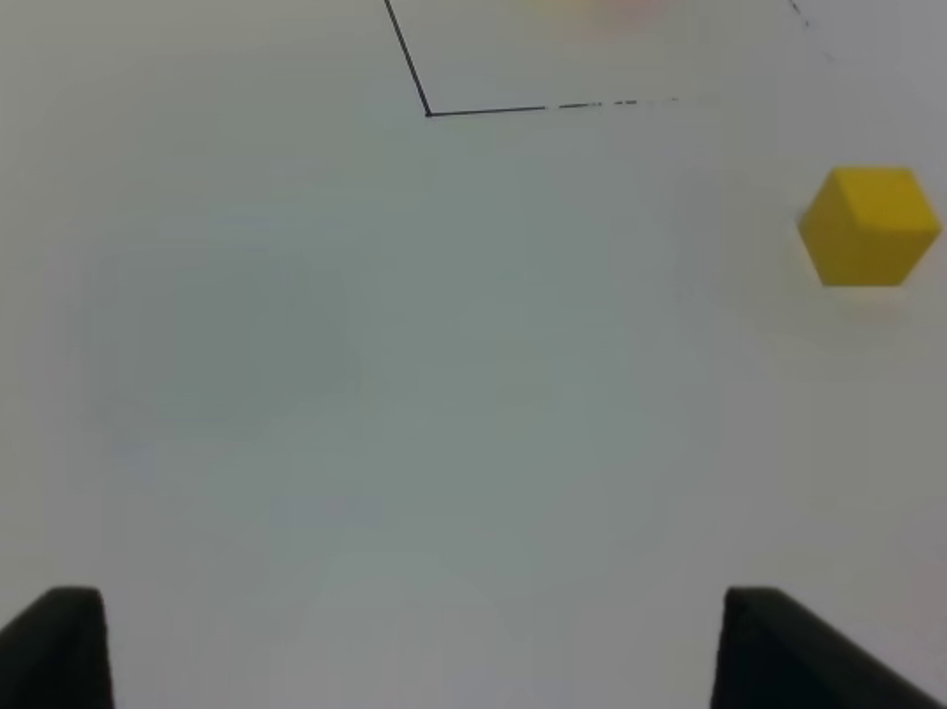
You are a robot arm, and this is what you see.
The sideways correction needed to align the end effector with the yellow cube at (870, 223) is 196 mm to the right.
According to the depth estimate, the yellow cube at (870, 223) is 447 mm from the camera.
